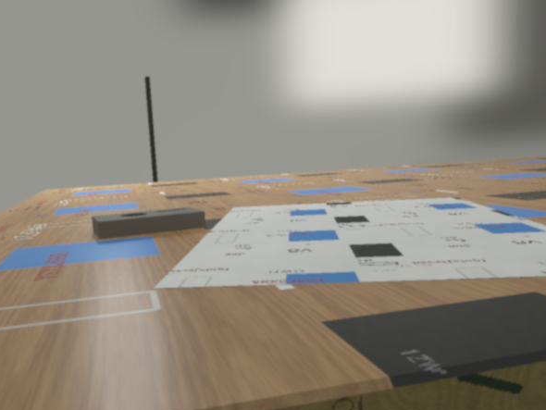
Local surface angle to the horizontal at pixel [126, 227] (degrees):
90 deg
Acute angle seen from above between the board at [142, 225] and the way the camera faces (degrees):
65 deg
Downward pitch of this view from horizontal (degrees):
6 deg
